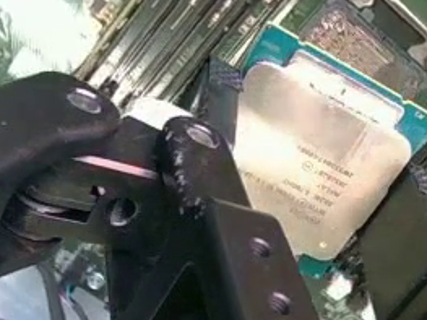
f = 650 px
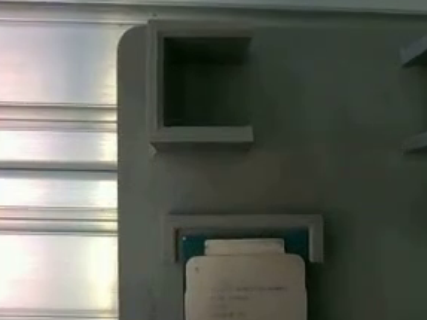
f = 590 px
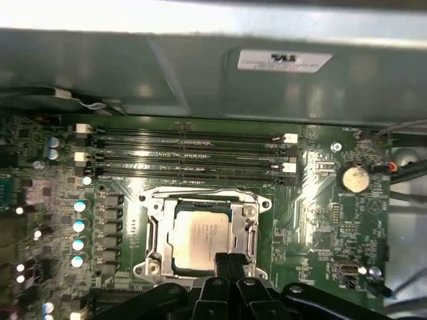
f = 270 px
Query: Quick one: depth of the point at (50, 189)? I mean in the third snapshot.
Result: Around 0.205 meters
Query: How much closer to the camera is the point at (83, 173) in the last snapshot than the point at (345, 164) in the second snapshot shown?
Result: 0.037 meters
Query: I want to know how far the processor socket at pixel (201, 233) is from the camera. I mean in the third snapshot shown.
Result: Around 0.196 meters
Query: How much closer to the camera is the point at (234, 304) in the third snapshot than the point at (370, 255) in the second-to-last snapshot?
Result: 0.114 meters
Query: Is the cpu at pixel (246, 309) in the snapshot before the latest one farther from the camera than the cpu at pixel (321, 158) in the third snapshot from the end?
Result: Yep
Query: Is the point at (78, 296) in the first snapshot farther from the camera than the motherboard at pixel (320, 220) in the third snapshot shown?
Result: Yep
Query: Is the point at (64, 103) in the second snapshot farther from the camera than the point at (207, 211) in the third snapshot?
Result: Yep
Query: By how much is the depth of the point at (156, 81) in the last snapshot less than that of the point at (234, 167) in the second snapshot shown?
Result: 0.096 meters
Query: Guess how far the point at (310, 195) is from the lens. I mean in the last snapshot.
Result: Around 0.204 meters
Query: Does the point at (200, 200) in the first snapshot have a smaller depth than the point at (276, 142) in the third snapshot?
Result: Yep
